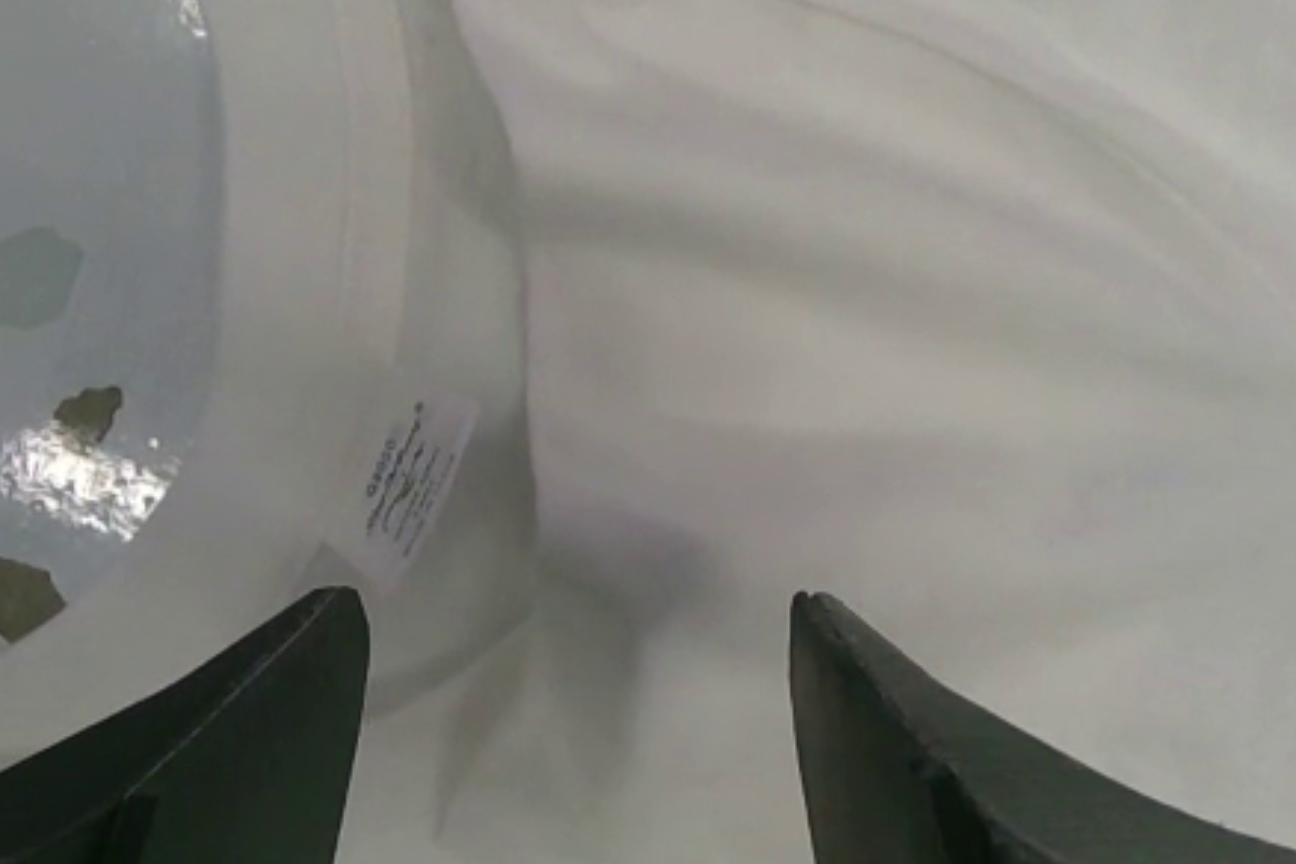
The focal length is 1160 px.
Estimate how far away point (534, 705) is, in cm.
20.1
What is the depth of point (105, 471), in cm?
18.2
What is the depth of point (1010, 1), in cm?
19.4
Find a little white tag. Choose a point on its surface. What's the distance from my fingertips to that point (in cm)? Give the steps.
Where the fingertips would meet: at (573, 617), depth ≈ 14.8 cm
Little white tag: at (412, 460), depth ≈ 19.0 cm
Forward = object depth − fingertip depth = 19.0 − 14.8 = 4.2 cm
Right of the fingertips ≈ -2.9 cm
Down from the fingertips ≈ -1.9 cm
Total distance = √(forward² + right² + down²) = √(4.2² + (-2.9)² + (-1.9)²) = 5.4 cm
